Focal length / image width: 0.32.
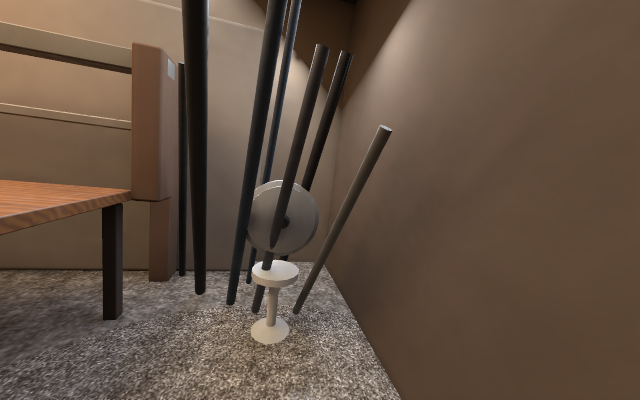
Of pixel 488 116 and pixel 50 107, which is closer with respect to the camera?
pixel 488 116

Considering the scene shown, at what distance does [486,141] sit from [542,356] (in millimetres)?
619

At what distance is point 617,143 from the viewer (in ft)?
1.557

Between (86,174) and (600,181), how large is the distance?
8.764 feet

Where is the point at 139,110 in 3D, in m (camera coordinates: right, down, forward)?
(-0.989, -0.490, 1.240)

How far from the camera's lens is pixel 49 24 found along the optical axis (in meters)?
1.532

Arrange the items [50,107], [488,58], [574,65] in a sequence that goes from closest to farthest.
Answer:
[574,65] → [488,58] → [50,107]

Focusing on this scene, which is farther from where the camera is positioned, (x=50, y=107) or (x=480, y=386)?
(x=50, y=107)

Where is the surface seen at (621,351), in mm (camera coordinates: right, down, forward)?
(595, 299, 447)

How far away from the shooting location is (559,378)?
533mm

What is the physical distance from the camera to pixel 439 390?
86.2 centimetres

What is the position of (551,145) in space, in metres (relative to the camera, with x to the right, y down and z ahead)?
(0.598, -0.141, 0.585)

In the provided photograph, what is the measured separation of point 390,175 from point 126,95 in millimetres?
1996

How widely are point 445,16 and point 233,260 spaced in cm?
160.7

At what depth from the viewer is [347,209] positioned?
1.006m

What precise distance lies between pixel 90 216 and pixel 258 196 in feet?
5.107

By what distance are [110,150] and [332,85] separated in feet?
5.856

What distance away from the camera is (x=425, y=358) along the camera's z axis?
3.098ft

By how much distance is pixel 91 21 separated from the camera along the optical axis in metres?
1.579

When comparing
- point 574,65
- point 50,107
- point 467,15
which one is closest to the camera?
point 574,65

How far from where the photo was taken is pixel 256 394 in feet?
3.325

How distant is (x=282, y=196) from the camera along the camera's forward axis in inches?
44.61

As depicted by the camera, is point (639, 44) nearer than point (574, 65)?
Yes
